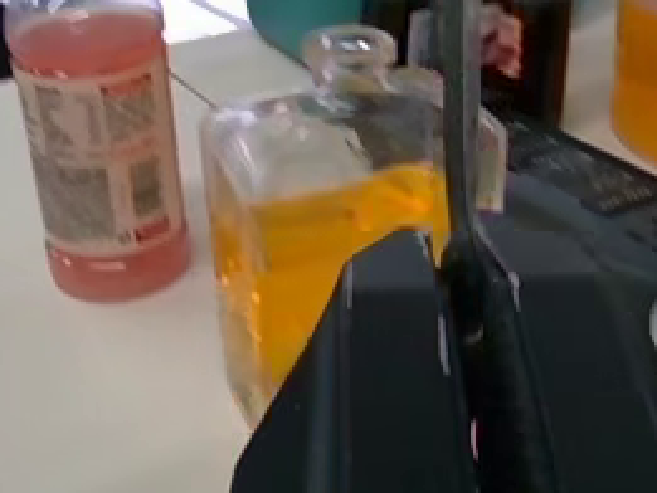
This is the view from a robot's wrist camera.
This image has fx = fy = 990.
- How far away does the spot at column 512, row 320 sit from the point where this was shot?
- It's about 7.3 cm away.
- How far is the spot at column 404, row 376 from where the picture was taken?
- It's roughly 6.9 cm from the lens.
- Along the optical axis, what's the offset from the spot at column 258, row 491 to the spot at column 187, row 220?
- The spot at column 187, row 220 is 41.2 cm farther back.
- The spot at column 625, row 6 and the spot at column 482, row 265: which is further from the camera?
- The spot at column 625, row 6, by depth.
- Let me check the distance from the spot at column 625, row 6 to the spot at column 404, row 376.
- roughly 49.5 cm
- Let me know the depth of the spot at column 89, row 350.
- Maybe 40.0 cm.
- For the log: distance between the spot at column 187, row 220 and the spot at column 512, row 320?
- Roughly 41.4 cm in a straight line.
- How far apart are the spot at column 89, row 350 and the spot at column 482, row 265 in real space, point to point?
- My estimate is 33.9 cm.
